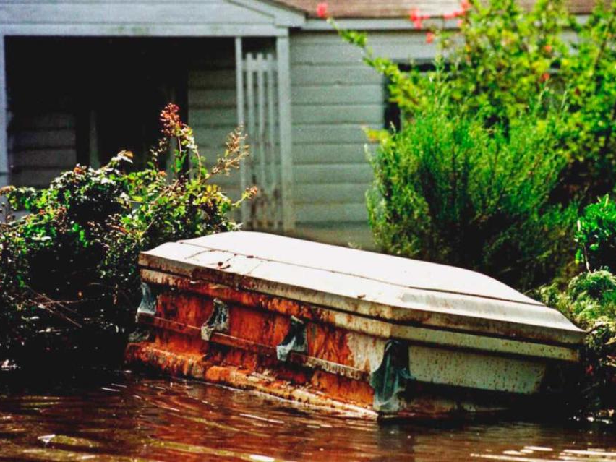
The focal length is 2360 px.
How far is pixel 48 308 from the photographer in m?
15.9

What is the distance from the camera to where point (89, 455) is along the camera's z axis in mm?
10584

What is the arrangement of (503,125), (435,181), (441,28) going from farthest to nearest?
(441,28), (503,125), (435,181)

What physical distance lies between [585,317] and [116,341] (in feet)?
13.9

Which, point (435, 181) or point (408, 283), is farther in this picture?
point (435, 181)

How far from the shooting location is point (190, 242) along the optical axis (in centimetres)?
1581

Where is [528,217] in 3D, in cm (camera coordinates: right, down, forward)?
(168, -11, 1810)

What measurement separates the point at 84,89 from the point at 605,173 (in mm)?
10251

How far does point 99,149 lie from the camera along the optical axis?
30963mm

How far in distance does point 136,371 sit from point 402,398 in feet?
12.5

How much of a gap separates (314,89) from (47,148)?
353cm

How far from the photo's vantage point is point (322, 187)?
29.2 meters

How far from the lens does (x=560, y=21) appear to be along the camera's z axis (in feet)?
82.1

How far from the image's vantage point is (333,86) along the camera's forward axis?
95.5 feet

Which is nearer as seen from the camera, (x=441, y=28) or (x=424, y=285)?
(x=424, y=285)

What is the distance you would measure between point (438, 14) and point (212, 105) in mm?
3316

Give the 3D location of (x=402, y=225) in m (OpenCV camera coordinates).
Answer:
(0.74, -0.04, 18.63)

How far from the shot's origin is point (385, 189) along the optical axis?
64.7ft

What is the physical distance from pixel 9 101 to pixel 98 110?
8.95 feet

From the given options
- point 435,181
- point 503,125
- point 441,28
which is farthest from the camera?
point 441,28

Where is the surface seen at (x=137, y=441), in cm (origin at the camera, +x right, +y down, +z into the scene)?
(-81, 100, 1122)

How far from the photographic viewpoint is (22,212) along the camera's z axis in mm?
27524

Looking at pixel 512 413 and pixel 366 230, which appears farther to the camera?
pixel 366 230
